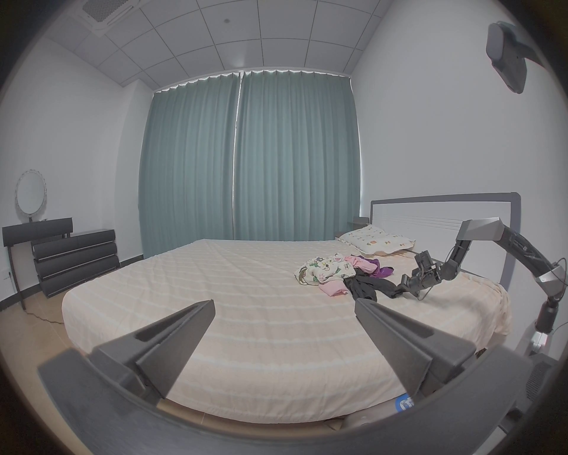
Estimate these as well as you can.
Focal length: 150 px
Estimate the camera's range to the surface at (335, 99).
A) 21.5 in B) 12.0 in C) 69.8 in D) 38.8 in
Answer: C) 69.8 in
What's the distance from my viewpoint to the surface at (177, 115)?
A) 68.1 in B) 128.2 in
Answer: A) 68.1 in
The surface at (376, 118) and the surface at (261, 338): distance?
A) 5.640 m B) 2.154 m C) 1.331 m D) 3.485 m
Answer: B) 2.154 m
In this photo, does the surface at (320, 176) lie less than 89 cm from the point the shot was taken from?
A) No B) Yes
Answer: A) No
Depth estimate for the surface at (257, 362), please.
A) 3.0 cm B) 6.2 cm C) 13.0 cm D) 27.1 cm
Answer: D) 27.1 cm
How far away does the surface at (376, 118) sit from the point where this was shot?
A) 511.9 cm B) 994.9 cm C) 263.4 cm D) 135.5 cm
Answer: D) 135.5 cm
